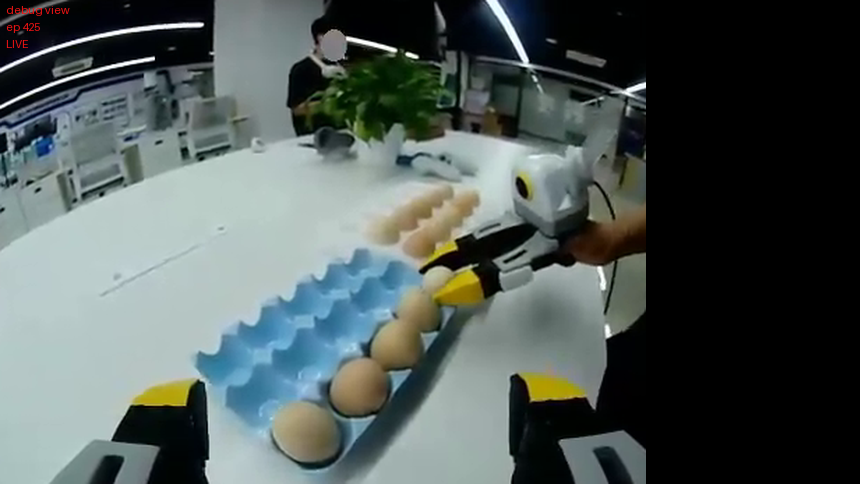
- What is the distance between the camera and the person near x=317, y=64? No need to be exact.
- 1425 mm
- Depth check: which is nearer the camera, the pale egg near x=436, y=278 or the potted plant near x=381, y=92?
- the pale egg
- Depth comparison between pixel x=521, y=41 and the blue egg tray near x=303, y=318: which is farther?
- pixel x=521, y=41
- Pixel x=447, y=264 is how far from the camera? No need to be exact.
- 287 mm
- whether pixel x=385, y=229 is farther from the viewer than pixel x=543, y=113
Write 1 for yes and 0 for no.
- 0
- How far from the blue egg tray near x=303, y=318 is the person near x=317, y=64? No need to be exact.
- 1572 mm
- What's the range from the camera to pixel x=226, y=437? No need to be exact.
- 181 mm
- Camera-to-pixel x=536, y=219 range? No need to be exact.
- 220 mm
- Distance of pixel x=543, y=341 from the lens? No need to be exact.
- 231 mm
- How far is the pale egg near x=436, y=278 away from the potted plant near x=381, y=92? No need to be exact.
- 556 mm
